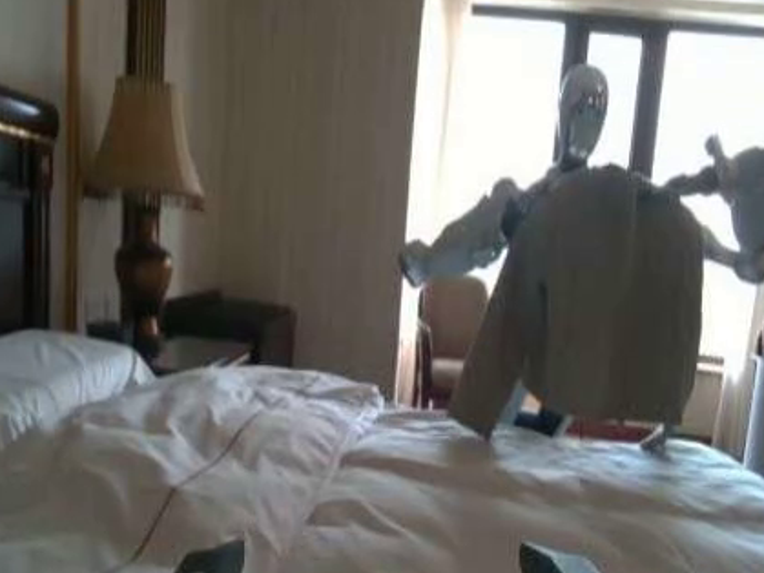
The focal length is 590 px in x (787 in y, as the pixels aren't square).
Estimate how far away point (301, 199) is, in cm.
357.9
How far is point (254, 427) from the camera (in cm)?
115.3
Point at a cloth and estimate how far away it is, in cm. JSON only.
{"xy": [595, 309], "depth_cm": 146.1}
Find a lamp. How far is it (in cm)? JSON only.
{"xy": [141, 159], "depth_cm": 207.1}
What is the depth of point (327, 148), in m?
3.557
